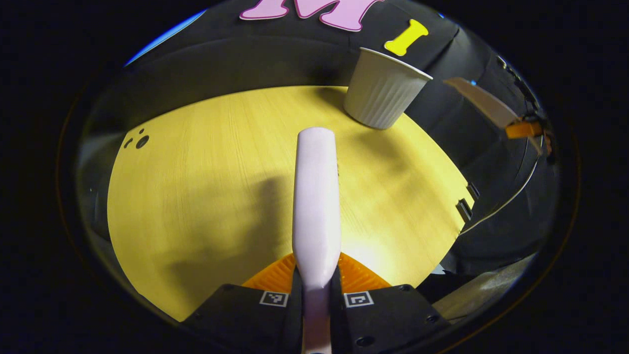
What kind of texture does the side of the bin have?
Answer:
Vertical ribs
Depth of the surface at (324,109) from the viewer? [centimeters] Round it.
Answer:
41
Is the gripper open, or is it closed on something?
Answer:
Closed on a pale handle
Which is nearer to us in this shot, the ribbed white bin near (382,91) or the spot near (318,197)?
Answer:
spot near (318,197)
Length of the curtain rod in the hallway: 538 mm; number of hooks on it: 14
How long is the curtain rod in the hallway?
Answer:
538 mm
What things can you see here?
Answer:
Table, bin, pale-handled object, gripper fingers, letters, dark backdrop
